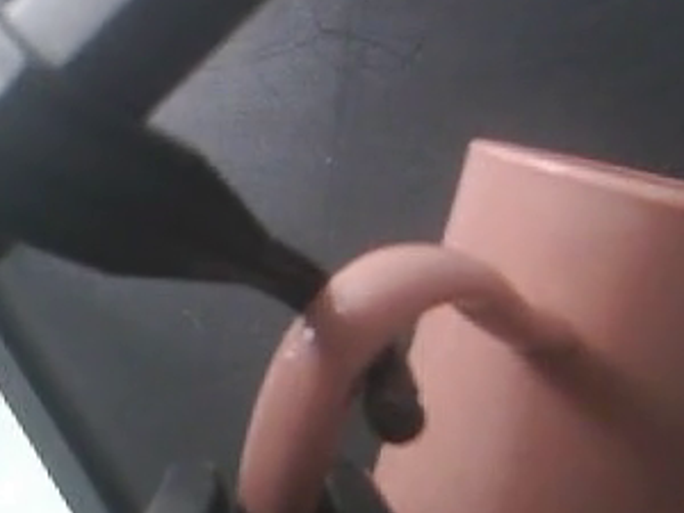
[request] Please determine whether the thin black rack hook at (x=181, y=226) is closer to the camera than the spot at pixel (x=571, y=126). True or false?
[reply] true
[request] Estimate how far the spot at pixel (x=92, y=106) lies from the spot at pixel (x=33, y=466) in the physical scene. Report lengths in m.
[reply] approx. 0.401m
[request] What's the depth of the spot at pixel (x=92, y=106) in this frame (m)?
[reply] approx. 0.081m
[request] Quick one: the spot at pixel (x=160, y=349) or the spot at pixel (x=33, y=466), which is farther out from the camera?
[reply] the spot at pixel (x=33, y=466)
